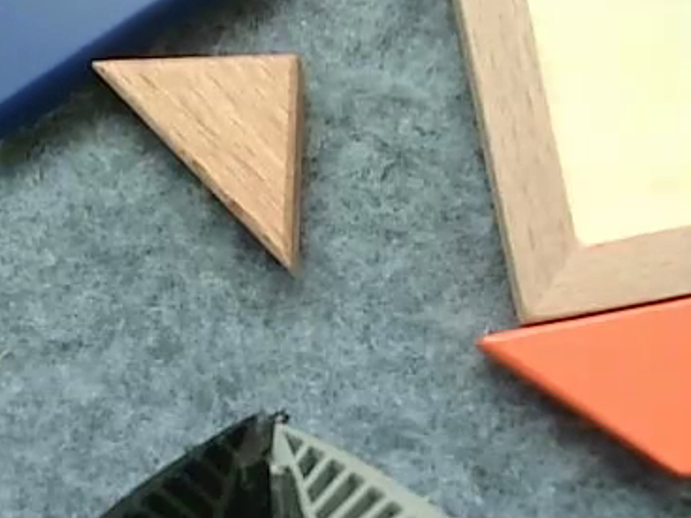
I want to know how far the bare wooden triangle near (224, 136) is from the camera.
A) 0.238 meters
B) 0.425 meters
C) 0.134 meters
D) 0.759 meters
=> C
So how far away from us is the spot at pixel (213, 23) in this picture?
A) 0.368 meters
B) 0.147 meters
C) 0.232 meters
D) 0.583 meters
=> B
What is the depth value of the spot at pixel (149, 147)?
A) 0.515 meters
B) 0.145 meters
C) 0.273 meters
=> B
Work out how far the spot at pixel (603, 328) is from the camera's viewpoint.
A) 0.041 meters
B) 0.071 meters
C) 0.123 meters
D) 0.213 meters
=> C
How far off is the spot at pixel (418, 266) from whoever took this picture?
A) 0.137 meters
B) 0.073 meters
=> A
